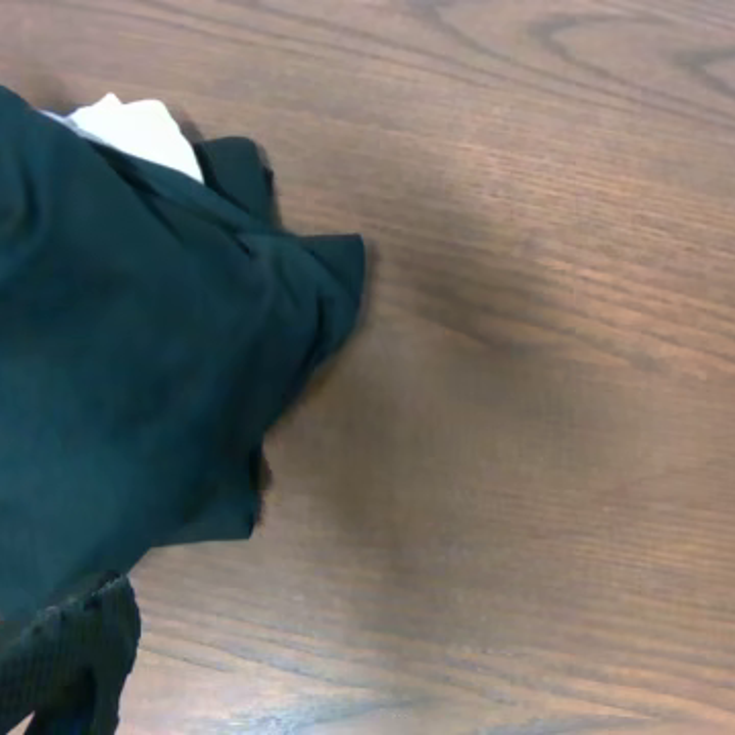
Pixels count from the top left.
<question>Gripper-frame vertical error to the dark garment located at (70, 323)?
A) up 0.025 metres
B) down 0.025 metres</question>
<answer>B) down 0.025 metres</answer>
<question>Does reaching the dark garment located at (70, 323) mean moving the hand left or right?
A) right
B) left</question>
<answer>B) left</answer>
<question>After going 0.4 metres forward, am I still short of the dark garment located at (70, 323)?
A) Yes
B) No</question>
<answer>B) No</answer>
